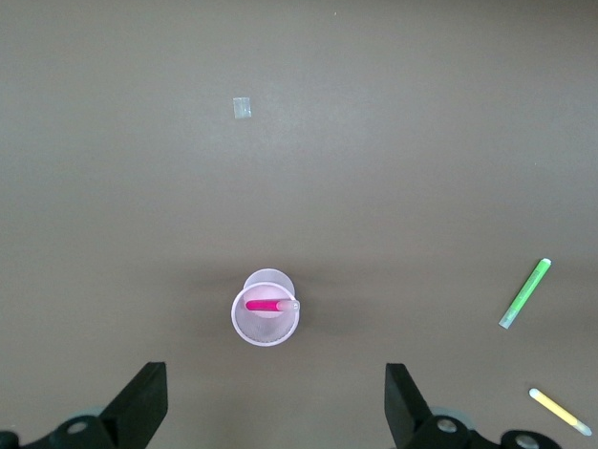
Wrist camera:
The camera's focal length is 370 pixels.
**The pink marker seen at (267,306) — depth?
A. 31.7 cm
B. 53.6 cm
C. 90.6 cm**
B

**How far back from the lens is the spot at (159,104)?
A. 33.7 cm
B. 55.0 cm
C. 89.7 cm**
B

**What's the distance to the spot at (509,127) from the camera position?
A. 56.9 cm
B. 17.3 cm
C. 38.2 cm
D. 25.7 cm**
A

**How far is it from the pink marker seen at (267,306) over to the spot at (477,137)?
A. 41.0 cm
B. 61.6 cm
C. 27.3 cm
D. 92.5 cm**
A

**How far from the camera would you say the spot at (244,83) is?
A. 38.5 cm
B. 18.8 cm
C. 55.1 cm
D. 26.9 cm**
C

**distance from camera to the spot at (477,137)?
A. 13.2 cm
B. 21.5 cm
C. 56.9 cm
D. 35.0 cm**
C

